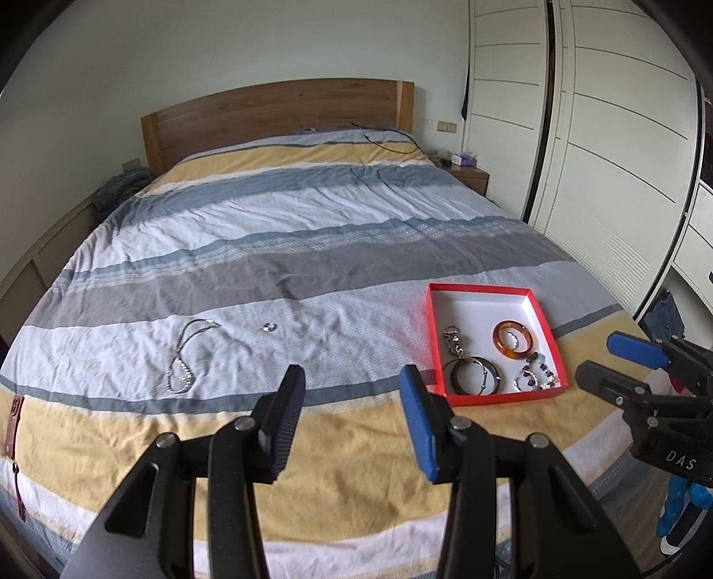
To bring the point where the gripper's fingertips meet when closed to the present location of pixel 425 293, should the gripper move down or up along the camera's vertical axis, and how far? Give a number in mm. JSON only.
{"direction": "up", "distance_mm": 47}

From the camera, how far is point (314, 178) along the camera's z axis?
1.017 meters

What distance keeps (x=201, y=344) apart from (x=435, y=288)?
0.396 m

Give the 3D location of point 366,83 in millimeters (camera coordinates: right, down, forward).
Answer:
(88, -1406, 1373)

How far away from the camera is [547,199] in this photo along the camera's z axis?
46.93 inches

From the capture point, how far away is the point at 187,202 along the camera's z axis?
91.0 cm

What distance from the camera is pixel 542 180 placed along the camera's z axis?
1189 mm

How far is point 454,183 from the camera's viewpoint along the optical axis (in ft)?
3.410

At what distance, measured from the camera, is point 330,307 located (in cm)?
45.6

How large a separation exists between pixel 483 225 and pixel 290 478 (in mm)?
764

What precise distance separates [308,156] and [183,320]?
1.135 meters

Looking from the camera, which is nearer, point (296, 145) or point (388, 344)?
point (388, 344)

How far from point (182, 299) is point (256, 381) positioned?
0.267 meters

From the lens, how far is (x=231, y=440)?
0.212 ft

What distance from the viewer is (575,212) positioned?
3.330ft

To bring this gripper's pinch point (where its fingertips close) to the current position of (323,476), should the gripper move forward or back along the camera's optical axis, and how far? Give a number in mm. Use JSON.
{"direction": "forward", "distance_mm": 119}

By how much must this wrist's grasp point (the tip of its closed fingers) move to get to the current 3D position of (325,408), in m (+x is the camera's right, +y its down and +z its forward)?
(-0.033, 0.099, 0.190)

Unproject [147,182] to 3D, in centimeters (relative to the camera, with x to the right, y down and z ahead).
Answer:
(-137.3, -78.7, 132.3)

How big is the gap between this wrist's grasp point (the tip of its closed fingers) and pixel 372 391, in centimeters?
22.8

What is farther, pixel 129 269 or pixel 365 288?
pixel 129 269

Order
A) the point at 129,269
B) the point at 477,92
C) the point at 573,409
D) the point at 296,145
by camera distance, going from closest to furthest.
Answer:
1. the point at 573,409
2. the point at 129,269
3. the point at 296,145
4. the point at 477,92

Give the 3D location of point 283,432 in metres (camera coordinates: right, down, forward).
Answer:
(-0.022, 0.041, 0.076)

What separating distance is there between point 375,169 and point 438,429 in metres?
1.245

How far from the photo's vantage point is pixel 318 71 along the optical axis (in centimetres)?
128.3

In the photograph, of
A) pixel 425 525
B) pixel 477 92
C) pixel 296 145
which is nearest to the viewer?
pixel 425 525

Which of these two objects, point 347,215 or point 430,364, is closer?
point 430,364

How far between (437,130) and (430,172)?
36.88 inches
